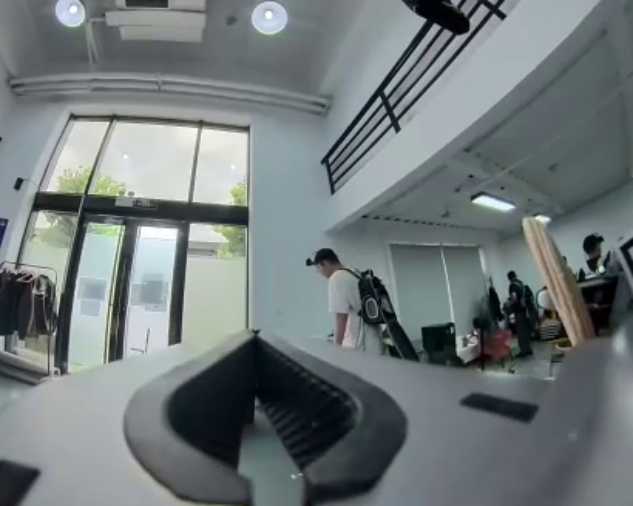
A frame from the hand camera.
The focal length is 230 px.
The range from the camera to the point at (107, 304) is 2.27 m.
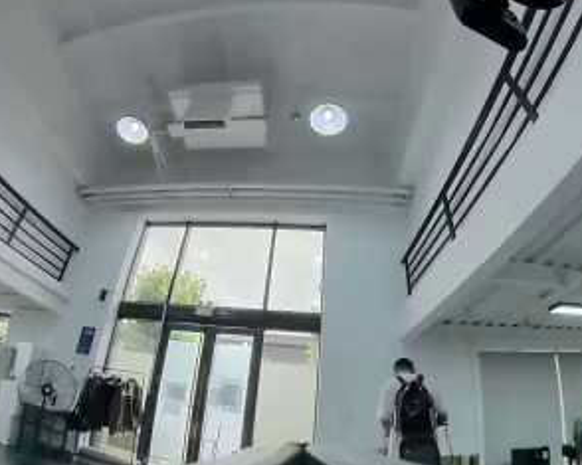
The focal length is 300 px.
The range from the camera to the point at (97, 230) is 5.41 m.
